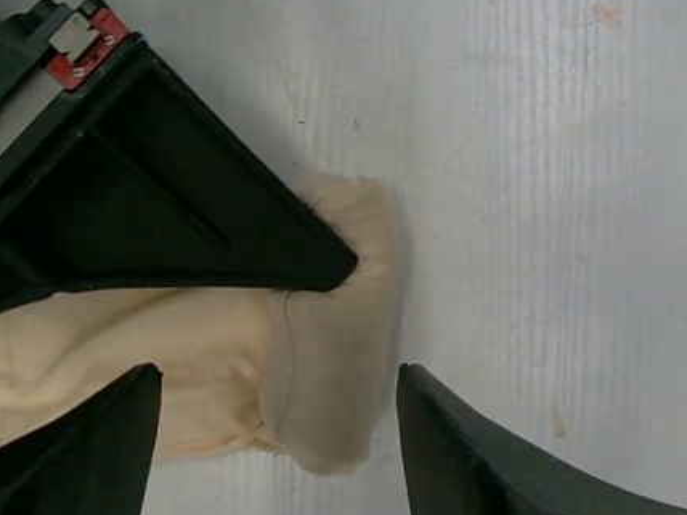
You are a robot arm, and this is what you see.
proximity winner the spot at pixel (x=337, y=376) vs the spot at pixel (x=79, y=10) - The spot at pixel (x=79, y=10)
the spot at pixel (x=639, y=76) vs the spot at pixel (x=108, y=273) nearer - The spot at pixel (x=108, y=273)
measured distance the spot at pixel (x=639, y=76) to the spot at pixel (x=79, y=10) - 0.160m
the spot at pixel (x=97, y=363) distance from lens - 0.211m
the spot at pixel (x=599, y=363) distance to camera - 0.205m
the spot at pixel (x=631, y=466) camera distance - 0.207m
